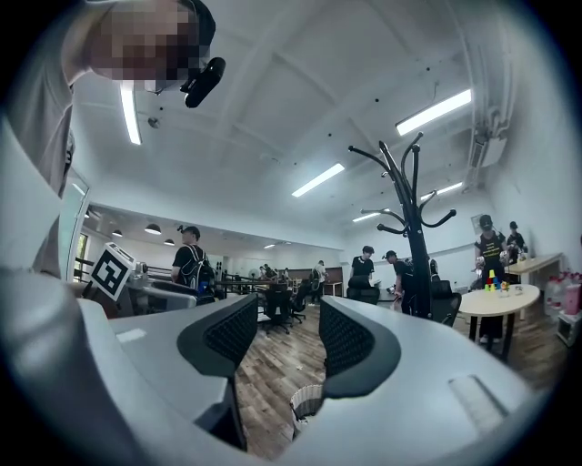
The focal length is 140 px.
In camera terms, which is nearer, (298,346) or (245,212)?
(298,346)

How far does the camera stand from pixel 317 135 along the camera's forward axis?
7.460 feet

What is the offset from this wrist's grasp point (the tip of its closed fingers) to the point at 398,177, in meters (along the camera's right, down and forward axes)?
(0.379, -0.233, 0.273)

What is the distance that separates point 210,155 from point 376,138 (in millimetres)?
3496

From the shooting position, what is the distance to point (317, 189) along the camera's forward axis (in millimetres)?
3690

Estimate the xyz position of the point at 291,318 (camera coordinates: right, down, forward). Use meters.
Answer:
(0.045, 2.175, 3.045)

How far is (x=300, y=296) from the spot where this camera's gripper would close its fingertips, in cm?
326.0

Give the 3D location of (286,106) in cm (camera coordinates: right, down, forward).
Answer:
(-4.4, -202.1, 179.7)

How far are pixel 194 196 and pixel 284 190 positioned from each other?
2.36 meters

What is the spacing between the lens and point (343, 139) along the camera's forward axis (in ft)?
7.51

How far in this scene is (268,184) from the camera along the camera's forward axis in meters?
3.68

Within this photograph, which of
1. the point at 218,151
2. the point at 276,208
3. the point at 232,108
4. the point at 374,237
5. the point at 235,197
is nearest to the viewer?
the point at 232,108

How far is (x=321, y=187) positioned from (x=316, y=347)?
139.33 inches

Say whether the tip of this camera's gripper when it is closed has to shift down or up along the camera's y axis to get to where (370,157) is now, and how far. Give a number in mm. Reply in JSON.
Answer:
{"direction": "up", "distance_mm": 324}

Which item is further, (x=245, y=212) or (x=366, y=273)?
(x=245, y=212)

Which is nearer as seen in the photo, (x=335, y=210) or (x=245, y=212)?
(x=245, y=212)

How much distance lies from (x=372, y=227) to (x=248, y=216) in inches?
169.83

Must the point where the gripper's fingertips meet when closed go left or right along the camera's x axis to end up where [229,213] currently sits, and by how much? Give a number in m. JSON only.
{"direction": "left", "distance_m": 1.363}

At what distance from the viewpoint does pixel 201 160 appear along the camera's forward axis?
9.036 feet

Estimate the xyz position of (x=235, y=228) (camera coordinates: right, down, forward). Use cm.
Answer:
(-120.5, -1.9, 297.3)

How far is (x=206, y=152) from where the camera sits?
2546 mm

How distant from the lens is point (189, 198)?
99.33 inches

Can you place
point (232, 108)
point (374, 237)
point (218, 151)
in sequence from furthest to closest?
point (374, 237), point (218, 151), point (232, 108)

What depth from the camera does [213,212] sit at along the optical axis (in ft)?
9.03

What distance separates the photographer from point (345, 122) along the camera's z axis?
1.95 m

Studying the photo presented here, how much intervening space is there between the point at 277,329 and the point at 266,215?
8.864ft

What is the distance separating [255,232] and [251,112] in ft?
8.17
